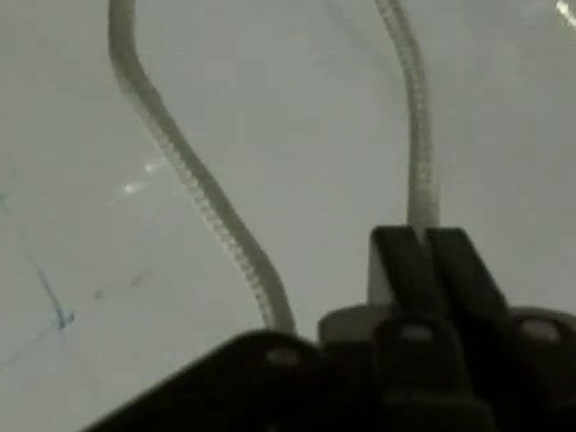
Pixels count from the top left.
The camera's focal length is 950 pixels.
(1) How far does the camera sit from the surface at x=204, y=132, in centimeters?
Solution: 46.4
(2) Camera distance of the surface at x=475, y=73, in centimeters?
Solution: 40.9
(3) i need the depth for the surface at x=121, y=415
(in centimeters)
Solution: 10.9
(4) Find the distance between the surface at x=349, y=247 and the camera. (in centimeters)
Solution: 43.1
